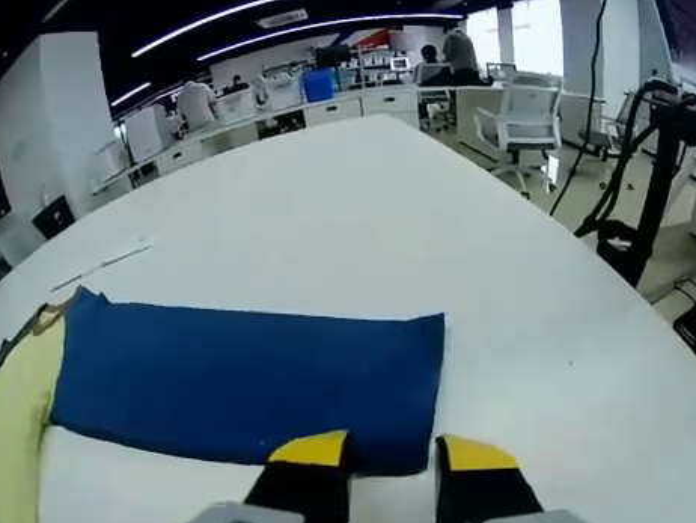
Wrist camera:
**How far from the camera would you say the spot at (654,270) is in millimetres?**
1083 mm

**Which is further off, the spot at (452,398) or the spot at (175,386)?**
the spot at (175,386)

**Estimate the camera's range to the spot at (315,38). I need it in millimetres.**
5132 mm

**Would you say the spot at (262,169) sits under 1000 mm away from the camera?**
yes

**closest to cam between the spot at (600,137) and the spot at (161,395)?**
the spot at (161,395)

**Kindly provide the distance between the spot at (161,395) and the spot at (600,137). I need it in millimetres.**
3297 mm

